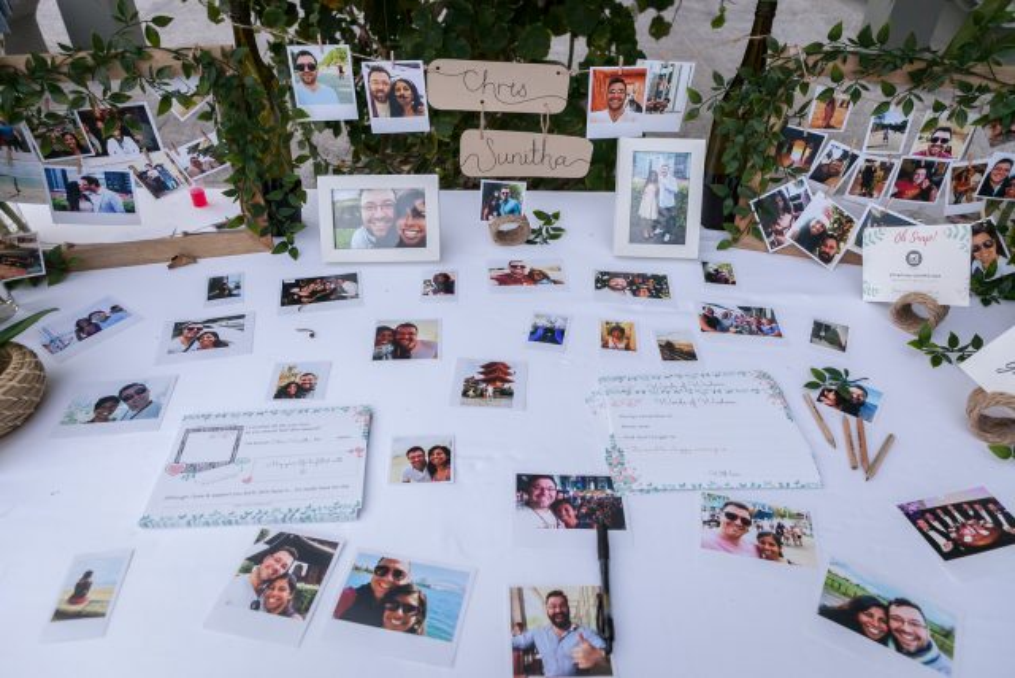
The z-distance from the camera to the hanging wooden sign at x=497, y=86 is 38.7 inches.
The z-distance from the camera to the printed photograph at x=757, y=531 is 27.8 inches.
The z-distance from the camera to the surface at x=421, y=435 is 31.0 inches.
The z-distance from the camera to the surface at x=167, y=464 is 29.8 inches.
